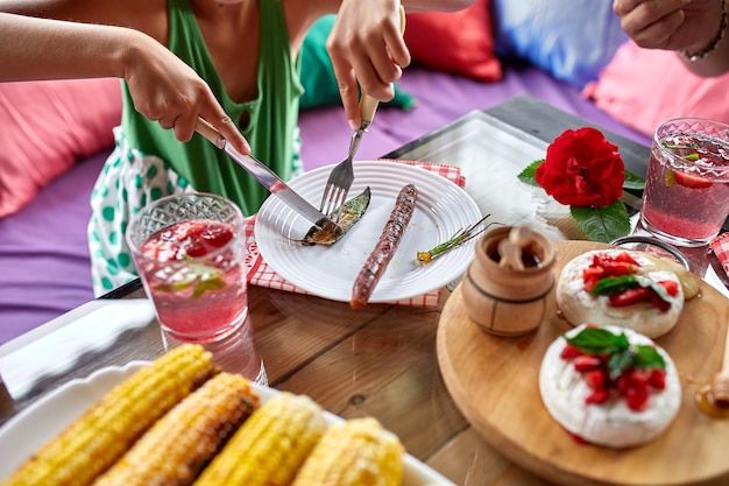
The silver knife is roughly 17 millimeters across.
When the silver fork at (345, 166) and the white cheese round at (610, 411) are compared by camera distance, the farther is the silver fork.
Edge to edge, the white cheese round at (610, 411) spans 107 millimeters.
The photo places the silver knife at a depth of 986 millimeters.
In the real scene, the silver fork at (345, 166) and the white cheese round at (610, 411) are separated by 421 millimeters, point to point.
